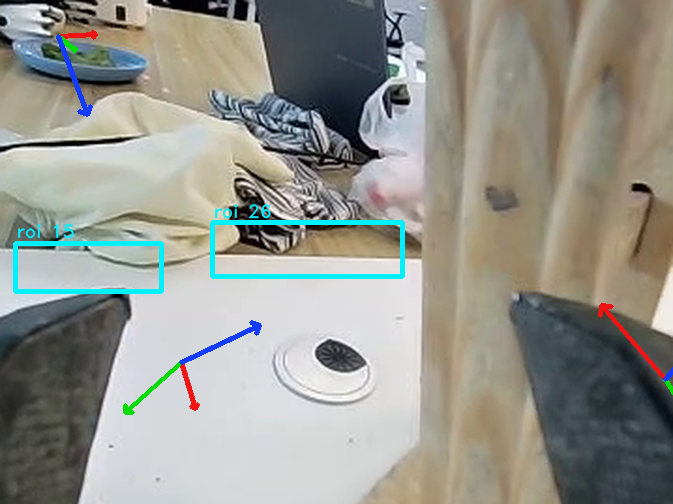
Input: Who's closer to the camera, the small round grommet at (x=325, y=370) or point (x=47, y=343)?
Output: Point (x=47, y=343)
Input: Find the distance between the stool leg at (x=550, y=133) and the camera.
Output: Approximately 11.4 cm
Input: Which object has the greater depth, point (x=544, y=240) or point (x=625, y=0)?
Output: Point (x=544, y=240)
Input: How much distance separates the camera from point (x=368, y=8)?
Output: Approximately 58.7 cm
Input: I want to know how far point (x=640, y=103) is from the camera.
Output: Approximately 10.9 cm
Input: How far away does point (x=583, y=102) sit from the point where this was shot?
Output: Approximately 10.9 cm
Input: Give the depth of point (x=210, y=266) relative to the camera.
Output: Approximately 37.9 cm
